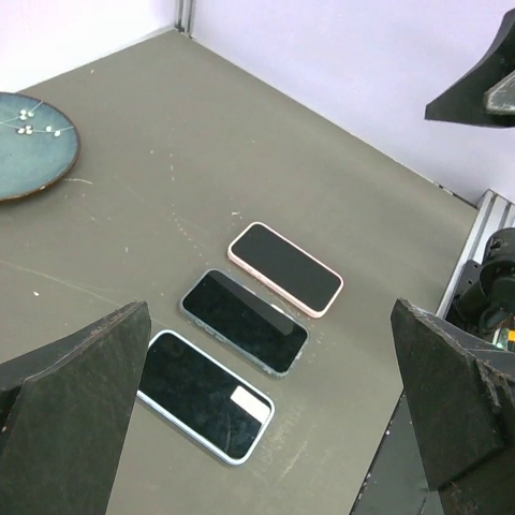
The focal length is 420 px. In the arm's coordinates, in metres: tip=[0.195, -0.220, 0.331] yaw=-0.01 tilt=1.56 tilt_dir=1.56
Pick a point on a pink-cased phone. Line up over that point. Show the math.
Pink-cased phone: pixel (233, 256)
Going straight down, the gripper lands at: (197, 487)
Gap right in the picture ~ 0.016 m
Gap up in the picture ~ 0.269 m
Picture right, in the arm's axes = (cos(yaw), sin(yaw)) = (cos(-0.01), sin(-0.01)) = (1.000, -0.010)
Picture up, in the arm's axes = (-sin(yaw), cos(yaw)) = (0.010, 1.000)
Move = gap right * picture right + gap up * picture up = 0.016 * (1.000, -0.010) + 0.269 * (0.010, 1.000) = (0.019, 0.269) m
Target = tip + move = (0.195, -0.220) + (0.019, 0.269) = (0.214, 0.049) m
Length of the move = sqrt(0.019**2 + 0.269**2) = 0.270 m
Lined up already (within 0.02 m)? 0.270 >= 0.02, so no
